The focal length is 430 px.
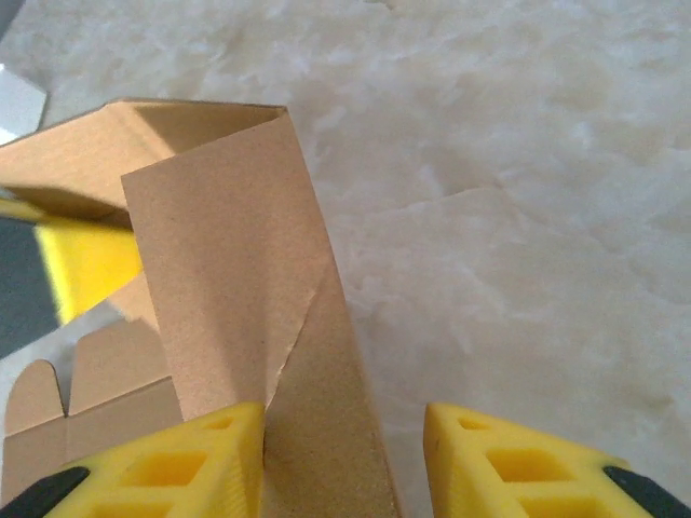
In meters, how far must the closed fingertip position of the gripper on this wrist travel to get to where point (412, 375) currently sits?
0.135

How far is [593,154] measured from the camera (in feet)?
0.741

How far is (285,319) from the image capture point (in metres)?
0.096

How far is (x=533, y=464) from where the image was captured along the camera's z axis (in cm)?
7.1

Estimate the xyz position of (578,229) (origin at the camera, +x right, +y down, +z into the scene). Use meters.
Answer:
(0.119, -0.018, 0.216)

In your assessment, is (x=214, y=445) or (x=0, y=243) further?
(x=0, y=243)

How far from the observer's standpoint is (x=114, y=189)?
14.9cm

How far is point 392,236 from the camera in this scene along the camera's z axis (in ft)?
0.825

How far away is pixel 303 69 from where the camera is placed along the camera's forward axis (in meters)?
0.322

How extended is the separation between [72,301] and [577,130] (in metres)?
0.254

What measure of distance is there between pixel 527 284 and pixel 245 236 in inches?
6.50

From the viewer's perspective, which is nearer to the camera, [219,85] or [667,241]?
[667,241]

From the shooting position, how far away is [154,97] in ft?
1.236

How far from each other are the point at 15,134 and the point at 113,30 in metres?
0.145

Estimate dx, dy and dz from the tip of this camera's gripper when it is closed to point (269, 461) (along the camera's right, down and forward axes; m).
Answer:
(-0.017, 0.007, -0.003)

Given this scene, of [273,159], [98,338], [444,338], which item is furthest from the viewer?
[98,338]

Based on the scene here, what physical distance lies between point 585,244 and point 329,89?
0.656ft

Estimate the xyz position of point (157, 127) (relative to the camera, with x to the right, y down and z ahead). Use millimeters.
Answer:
(-57, -41, 127)

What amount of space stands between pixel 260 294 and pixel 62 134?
8.5 centimetres

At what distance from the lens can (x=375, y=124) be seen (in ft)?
0.926

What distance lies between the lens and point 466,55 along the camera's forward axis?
27.5 cm

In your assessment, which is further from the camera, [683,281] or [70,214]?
[683,281]

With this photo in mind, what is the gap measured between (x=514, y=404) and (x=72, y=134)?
208mm

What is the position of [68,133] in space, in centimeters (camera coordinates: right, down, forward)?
(-8.3, -3.9, 12.6)

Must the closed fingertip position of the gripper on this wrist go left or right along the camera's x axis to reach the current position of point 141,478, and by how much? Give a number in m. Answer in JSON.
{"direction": "left", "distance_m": 0.033}

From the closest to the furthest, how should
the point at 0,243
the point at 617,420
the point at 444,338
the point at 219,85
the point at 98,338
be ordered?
1. the point at 0,243
2. the point at 617,420
3. the point at 444,338
4. the point at 98,338
5. the point at 219,85

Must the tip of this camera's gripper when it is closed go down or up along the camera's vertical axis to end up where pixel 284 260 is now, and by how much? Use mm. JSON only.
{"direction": "up", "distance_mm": 36}
